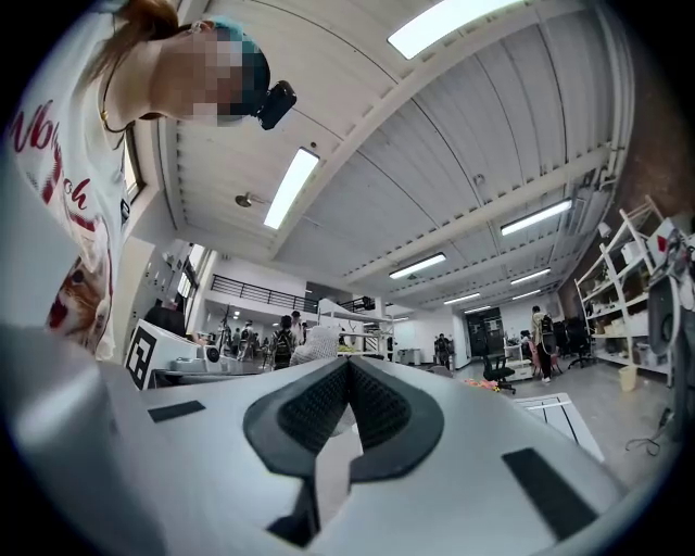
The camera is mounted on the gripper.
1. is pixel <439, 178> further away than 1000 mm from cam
Yep.
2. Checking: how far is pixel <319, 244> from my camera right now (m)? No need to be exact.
Roughly 3.12 m.
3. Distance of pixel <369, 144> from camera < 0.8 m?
Nope.
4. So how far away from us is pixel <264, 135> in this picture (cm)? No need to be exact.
Roughly 126 cm.
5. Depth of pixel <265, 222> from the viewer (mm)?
Roughly 1954 mm.
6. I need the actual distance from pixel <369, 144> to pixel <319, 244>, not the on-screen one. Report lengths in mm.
Roughly 2022 mm.
